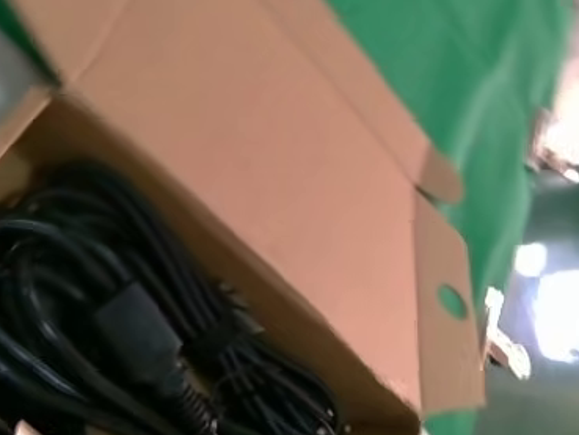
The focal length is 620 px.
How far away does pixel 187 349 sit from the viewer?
0.269m

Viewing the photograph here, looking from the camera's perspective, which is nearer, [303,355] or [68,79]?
[68,79]

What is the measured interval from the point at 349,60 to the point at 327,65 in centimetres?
2.6

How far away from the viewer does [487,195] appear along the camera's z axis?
52.5cm

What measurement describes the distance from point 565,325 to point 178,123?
97.81 inches

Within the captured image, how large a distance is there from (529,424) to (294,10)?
213.8 cm

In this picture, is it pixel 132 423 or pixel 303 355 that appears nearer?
pixel 132 423

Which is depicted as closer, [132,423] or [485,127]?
[132,423]

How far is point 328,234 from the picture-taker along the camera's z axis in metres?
0.318

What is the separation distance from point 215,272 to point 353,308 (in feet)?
0.255

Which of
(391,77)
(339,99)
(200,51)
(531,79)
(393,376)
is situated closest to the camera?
(200,51)

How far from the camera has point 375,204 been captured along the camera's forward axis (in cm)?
37.9

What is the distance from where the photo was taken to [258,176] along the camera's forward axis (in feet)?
0.938

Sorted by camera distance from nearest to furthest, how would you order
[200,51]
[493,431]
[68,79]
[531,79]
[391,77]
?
1. [68,79]
2. [200,51]
3. [391,77]
4. [531,79]
5. [493,431]

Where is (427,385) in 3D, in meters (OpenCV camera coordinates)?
(0.073, 0.089, 0.336)

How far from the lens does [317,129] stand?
1.170 feet

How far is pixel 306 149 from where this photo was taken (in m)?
0.334

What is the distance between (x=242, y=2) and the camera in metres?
0.339

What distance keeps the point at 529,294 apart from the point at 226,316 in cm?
221.3

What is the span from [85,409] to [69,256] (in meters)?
0.053

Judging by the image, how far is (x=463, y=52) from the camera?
1.752 ft

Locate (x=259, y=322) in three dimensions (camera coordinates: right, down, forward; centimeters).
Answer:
(-1.4, 4.9, 28.7)

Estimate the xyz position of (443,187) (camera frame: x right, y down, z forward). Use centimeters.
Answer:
(11.4, -2.3, 47.0)
